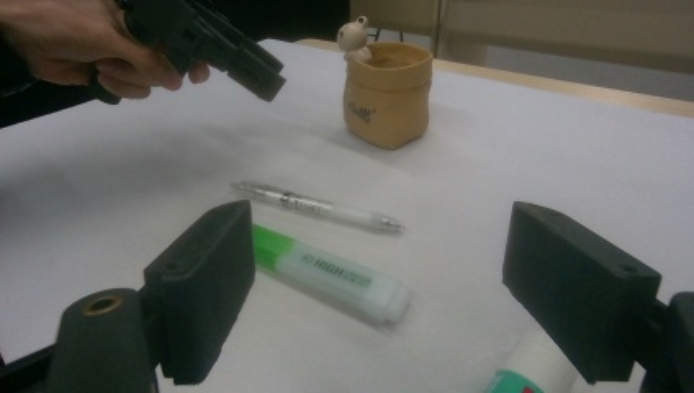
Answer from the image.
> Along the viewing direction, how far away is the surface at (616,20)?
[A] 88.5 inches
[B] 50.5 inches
B
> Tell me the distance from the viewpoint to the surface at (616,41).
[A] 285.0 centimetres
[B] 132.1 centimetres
B
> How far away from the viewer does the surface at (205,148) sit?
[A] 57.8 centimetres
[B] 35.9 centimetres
B
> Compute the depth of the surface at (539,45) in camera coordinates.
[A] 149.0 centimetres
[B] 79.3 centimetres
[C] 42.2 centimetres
A
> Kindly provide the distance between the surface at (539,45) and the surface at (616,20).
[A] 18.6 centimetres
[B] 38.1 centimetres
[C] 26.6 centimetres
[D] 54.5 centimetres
C
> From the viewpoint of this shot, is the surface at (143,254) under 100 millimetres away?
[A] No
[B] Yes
A
